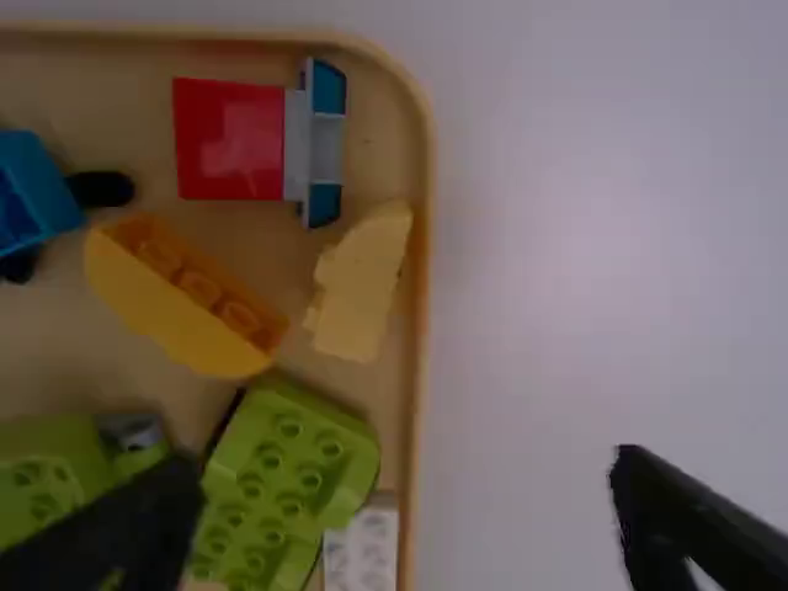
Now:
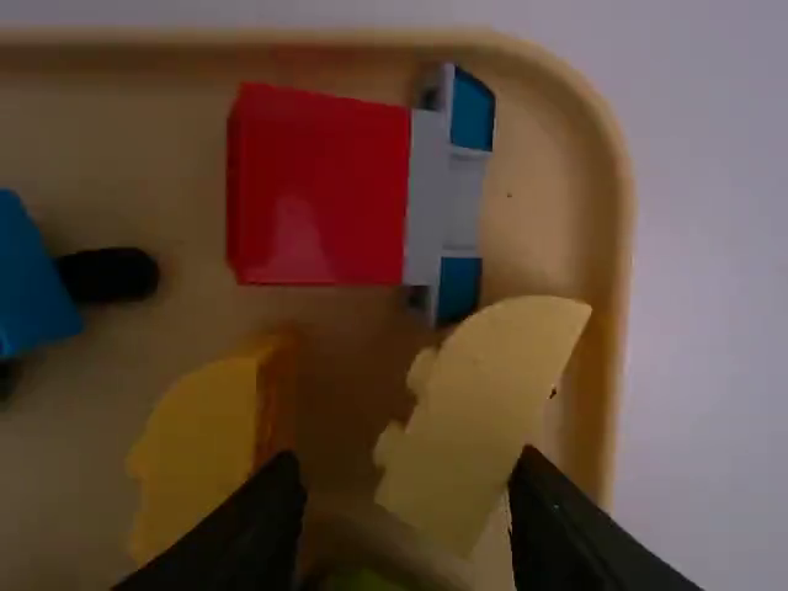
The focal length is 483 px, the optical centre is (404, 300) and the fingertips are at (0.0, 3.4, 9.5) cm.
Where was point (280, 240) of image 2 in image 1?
[206, 172]
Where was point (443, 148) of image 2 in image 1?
[307, 114]
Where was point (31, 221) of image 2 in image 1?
[46, 152]
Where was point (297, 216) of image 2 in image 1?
[216, 157]
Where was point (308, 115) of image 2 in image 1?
[216, 94]
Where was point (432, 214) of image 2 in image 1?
[302, 157]
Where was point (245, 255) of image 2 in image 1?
[185, 182]
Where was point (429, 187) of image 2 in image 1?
[298, 140]
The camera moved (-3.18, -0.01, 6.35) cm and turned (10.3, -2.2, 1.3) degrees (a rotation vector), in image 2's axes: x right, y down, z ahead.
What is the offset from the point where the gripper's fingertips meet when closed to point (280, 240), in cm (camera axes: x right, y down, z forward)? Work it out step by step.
In image 1: (206, 172)
Lens distortion: small
Corrected for the turn = (206, 172) rotated by (-10.3, 2.2, -1.3) degrees = (231, 267)
Parallax in x = 231 - 280 = -49 px
Pixels from centre = 231 - 404 = -173 px
Depth = (focal length * move right - pixels from centre * move ahead) / parallax = (483 * (-3.18) - (-173) * 6.35) / (-49) = (-1535.94 - (-1098.55)) / (-49) = -437.39 / (-49) = 8.9 cm
Right of the camera = (x - centre x) * depth / focal length = (280 - 404) * 8.9 / 483 = -2.3 cm
Down from the camera = (y - centre y) * depth / focal length = (240 - 300) * 8.9 / 483 = -1.1 cm
Offset = (right, down, depth) - fingertips = (-2.3, -1.1, 8.9) - (0.0, 3.4, 9.5) = (-2.3, -4.5, -0.6) cm
Would the fingertips close on that exact spot? no
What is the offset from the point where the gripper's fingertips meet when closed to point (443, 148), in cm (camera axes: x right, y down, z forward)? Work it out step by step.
In image 1: (307, 114)
Lens distortion: small
Corrected for the turn = (307, 114) rotated by (-10.3, 2.2, -1.3) degrees = (328, 211)
Parallax in x = 328 - 443 = -115 px
Pixels from centre = 328 - 404 = -76 px
Depth = (focal length * move right - pixels from centre * move ahead) / parallax = (483 * (-3.18) - (-76) * 6.35) / (-115) = (-1535.94 - (-482.6)) / (-115) = -1053.34 / (-115) = 9.2 cm
Right of the camera = (x - centre x) * depth / focal length = (443 - 404) * 9.2 / 483 = 0.7 cm
Down from the camera = (y - centre y) * depth / focal length = (148 - 300) * 9.2 / 483 = -2.9 cm
Offset = (right, down, depth) - fingertips = (0.7, -2.9, 9.2) - (0.0, 3.4, 9.5) = (0.7, -6.3, -0.3) cm
Would the fingertips close on that exact spot? no
